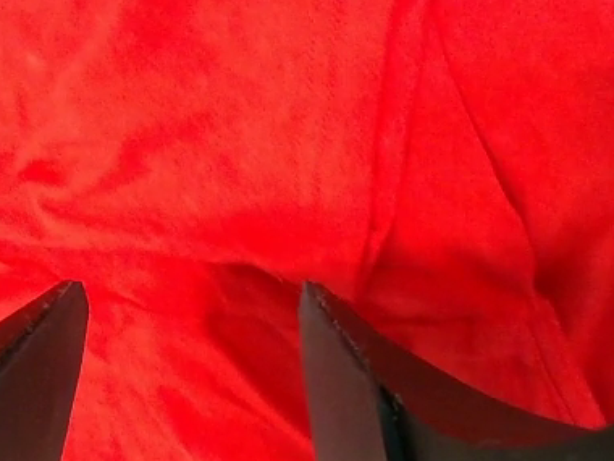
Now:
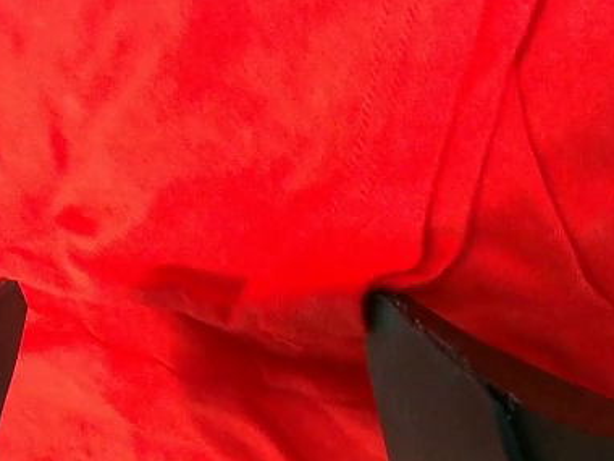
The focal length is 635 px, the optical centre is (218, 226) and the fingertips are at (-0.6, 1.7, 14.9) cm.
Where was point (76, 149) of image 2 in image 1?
[39, 104]
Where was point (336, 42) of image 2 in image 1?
out of view
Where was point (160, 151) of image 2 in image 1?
[123, 101]
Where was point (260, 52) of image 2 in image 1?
[211, 5]
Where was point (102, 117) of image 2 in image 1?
[64, 72]
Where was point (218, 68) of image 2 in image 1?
[174, 22]
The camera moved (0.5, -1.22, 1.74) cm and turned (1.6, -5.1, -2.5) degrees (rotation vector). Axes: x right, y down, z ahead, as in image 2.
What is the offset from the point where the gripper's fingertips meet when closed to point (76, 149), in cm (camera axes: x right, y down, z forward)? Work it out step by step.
Same point in image 1: (39, 104)
Lens distortion: small
Corrected for the turn = (39, 104) rotated by (-1.6, 5.1, 2.5) degrees = (104, 118)
Parallax in y = 118 - 149 = -31 px
Pixels from centre = 118 - 226 = -108 px
Depth = (focal length * move down - pixels from centre * move ahead) / parallax = (635 * (-1.22) - (-108) * 1.74) / (-31) = (-774.7 - (-187.92)) / (-31) = -586.78 / (-31) = 18.9 cm
Right of the camera = (x - centre x) * depth / focal length = (76 - 218) * 18.9 / 635 = -4.2 cm
Down from the camera = (y - centre y) * depth / focal length = (149 - 226) * 18.9 / 635 = -2.3 cm
From the fingertips = (right, down, depth) - fingertips = (-4.2, -2.3, 18.9) - (-0.6, 1.7, 14.9) = (-3.6, -4.0, 4.0) cm
Is that point where the fingertips would close? no
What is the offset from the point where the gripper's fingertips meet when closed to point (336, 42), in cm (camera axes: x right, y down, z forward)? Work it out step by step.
Same point in image 1: out of view, so can't triangulate
Estimated depth ≈ 14.4 cm
Right of the camera = (x - centre x) * depth / focal length = (336 - 218) * 14.4 / 635 = 2.7 cm
Down from the camera = (y - centre y) * depth / focal length = (42 - 226) * 14.4 / 635 = -4.2 cm
From the fingertips = (right, down, depth) - fingertips = (2.7, -4.2, 14.4) - (-0.6, 1.7, 14.9) = (3.3, -5.9, -0.5) cm
Is that point where the fingertips would close? no
